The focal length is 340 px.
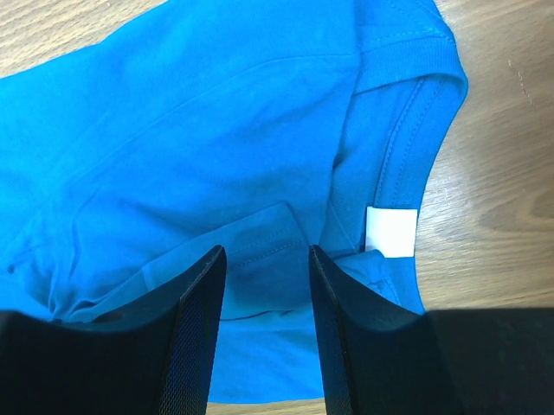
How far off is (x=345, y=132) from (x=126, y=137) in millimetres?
108

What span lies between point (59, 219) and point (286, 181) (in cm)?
13.0

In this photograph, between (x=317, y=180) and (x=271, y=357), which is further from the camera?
(x=271, y=357)

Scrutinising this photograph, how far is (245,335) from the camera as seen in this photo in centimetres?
19.1

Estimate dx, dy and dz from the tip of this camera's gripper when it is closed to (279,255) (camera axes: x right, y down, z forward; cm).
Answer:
(0.6, 0.3, 2.1)

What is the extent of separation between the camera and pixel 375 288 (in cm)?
16.1

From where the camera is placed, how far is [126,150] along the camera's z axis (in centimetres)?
17.2

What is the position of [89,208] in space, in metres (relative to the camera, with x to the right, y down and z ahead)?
(-0.104, 0.000, 0.184)

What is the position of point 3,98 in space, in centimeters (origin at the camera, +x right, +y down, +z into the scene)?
(-14.6, -5.8, 17.8)

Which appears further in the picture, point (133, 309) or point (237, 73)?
point (237, 73)

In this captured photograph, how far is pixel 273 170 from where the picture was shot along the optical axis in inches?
6.48

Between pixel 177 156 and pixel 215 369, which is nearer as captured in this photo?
pixel 177 156

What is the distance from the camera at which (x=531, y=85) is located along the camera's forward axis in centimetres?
14.5

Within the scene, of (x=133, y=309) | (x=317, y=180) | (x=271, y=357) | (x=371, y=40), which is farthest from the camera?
(x=271, y=357)

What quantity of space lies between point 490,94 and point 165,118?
0.149 metres

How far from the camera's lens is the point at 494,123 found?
15.2 cm

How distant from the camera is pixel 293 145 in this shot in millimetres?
160

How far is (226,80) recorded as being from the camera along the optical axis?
153 mm

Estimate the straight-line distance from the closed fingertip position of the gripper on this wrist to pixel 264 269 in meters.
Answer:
0.025

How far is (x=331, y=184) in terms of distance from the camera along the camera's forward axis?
0.162m

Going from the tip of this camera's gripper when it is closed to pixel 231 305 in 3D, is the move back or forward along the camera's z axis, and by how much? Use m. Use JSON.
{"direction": "forward", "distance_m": 0.027}

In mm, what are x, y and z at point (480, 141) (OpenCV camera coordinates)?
(93, -31, 155)

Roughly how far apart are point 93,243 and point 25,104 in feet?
0.264

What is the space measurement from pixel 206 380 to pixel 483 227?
14.4 centimetres

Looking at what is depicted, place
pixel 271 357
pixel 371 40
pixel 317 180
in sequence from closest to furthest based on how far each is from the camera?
pixel 371 40
pixel 317 180
pixel 271 357

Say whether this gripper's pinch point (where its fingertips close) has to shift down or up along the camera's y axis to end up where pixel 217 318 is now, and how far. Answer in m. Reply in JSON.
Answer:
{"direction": "down", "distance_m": 0.021}

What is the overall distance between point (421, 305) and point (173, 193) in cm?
14.3
